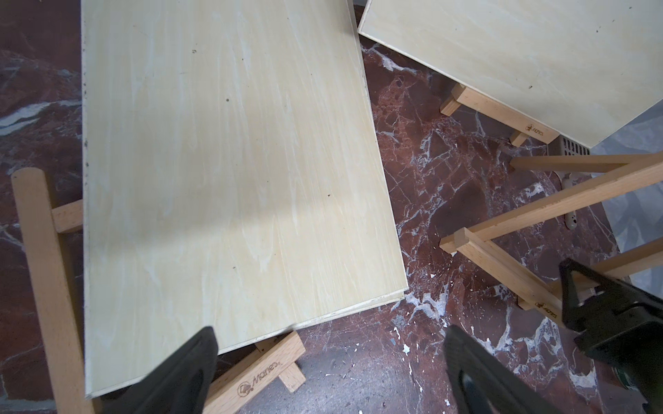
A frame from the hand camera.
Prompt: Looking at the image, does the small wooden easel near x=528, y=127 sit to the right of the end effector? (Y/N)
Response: Y

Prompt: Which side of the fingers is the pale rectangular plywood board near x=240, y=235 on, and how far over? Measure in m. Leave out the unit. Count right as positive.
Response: -0.085

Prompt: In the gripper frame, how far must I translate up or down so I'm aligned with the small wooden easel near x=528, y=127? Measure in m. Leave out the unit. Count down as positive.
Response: -0.027

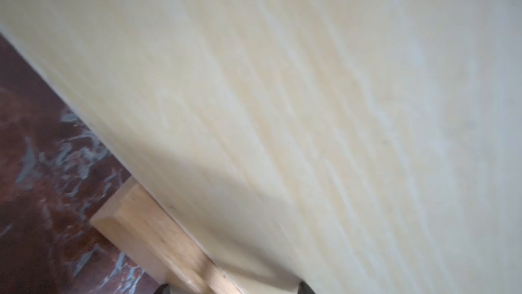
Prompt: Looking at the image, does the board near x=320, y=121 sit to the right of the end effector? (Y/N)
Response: Y

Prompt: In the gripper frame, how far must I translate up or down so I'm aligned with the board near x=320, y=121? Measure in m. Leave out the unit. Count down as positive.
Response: -0.076

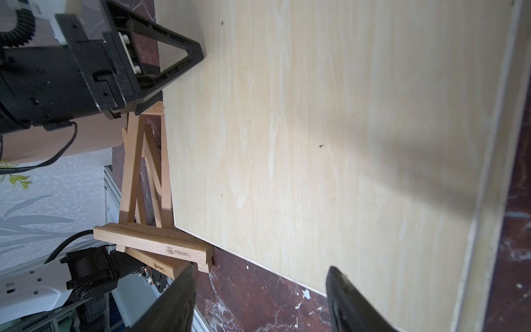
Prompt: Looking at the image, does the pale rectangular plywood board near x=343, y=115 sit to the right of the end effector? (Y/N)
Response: Y

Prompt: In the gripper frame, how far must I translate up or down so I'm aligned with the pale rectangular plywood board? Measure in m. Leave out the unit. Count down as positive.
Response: -0.059

